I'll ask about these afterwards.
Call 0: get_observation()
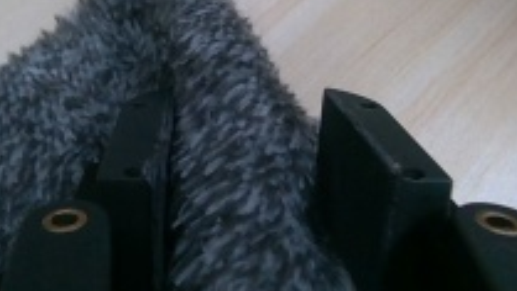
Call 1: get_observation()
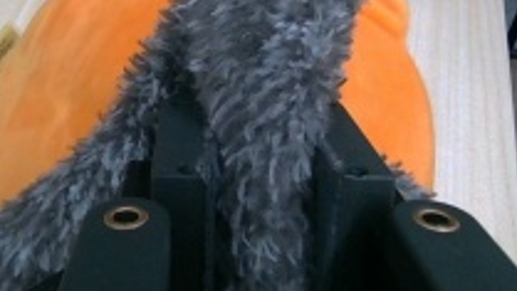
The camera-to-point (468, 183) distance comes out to 23.1 cm.
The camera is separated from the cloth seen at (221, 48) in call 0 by 10.4 cm.
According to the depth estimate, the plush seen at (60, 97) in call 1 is 12.3 cm from the camera.
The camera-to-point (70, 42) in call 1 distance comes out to 12.7 cm.
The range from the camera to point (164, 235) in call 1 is 6.8 cm.
